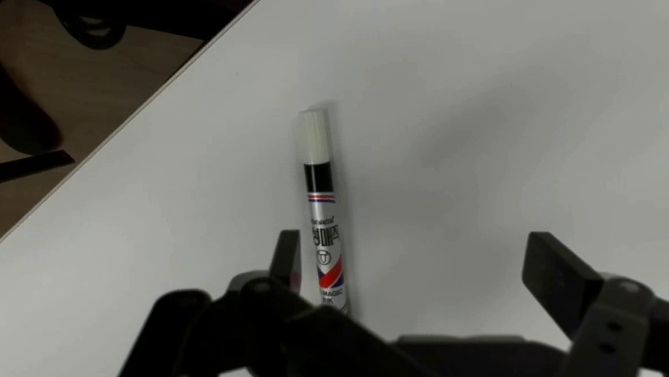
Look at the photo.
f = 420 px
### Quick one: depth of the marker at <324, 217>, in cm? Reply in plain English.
In this image, the depth of the marker at <324, 217> is roughly 23.8 cm.

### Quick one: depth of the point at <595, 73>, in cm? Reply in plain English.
In this image, the depth of the point at <595, 73> is roughly 21.9 cm.

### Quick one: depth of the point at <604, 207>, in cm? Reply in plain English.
In this image, the depth of the point at <604, 207> is roughly 23.8 cm.

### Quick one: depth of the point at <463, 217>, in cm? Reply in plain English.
In this image, the depth of the point at <463, 217> is roughly 24.6 cm.

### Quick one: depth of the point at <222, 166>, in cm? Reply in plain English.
In this image, the depth of the point at <222, 166> is roughly 24.9 cm.

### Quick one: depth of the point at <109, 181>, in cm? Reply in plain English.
In this image, the depth of the point at <109, 181> is roughly 25.6 cm.

